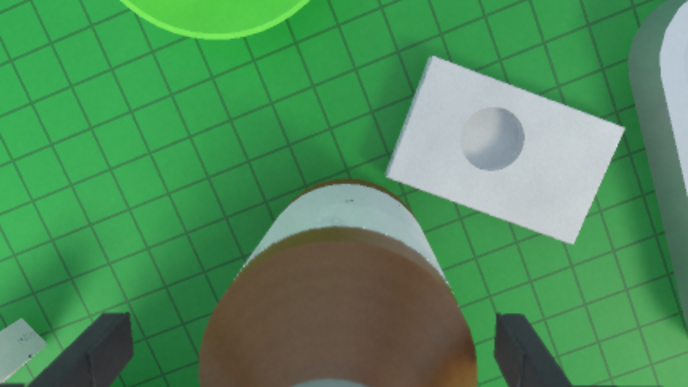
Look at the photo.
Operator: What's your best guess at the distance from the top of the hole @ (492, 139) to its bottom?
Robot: 0.8 centimeters
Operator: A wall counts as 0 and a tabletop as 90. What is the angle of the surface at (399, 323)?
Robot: 34 degrees
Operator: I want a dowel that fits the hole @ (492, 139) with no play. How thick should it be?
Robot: 2.3 centimeters
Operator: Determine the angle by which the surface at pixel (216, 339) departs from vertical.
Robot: 34 degrees
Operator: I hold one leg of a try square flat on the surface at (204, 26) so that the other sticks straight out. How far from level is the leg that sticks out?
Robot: 38 degrees
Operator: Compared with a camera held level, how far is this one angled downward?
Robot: 80 degrees
